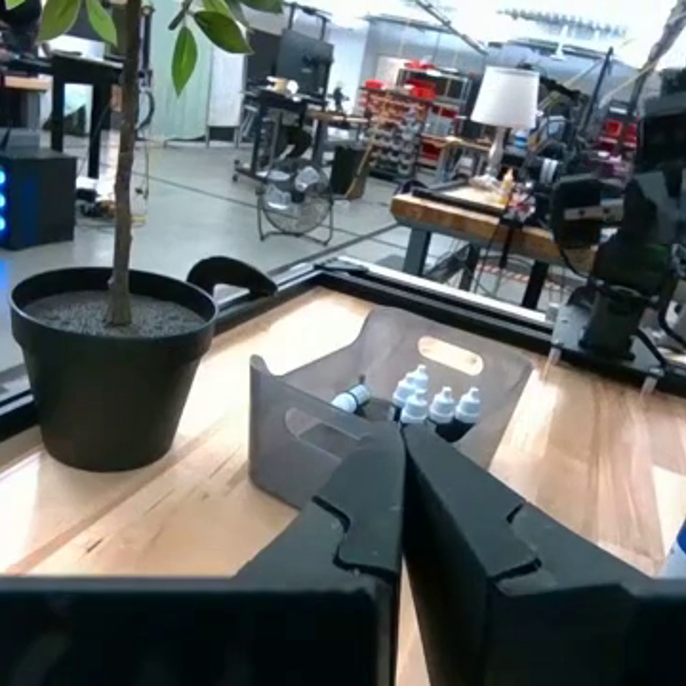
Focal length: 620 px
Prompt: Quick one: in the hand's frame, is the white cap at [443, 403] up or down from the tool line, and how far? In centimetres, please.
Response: Down by 14.1 cm.

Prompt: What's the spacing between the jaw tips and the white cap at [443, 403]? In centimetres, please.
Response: 36.3 cm.

